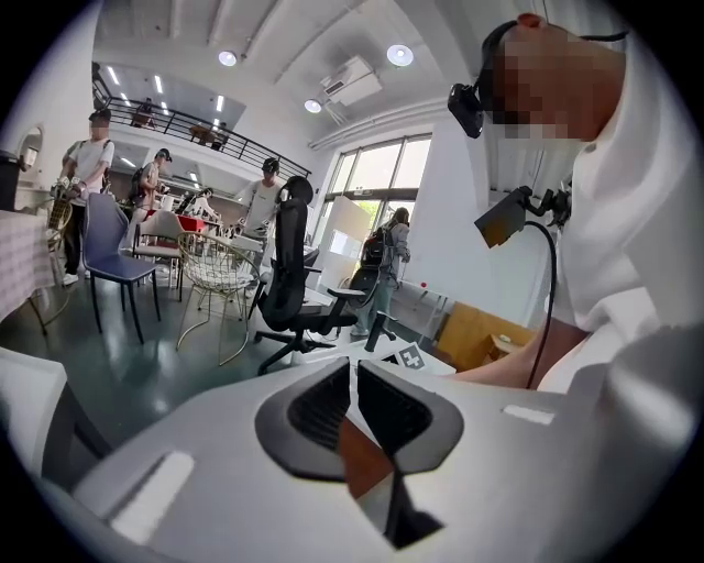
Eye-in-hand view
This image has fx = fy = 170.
Say whether the surface at column 425, row 216 is located less than 7 meters from the camera that shot this. Write 1 for yes and 0 for no.
1
What's the depth to the surface at column 490, row 255, in m? Leave out the unit.
2.19
Tell me the distance between the surface at column 454, row 334 and the surface at column 490, row 255. (Unit: m) Leave out the unit.
1.40
How far is the surface at column 425, row 216 to the surface at column 463, row 197, in m? Leave out the unit.
0.80
If you measured straight from the surface at column 498, row 265 to the surface at column 487, row 155 with a ruler, what would you get, in m? Leave out the unit.
1.62
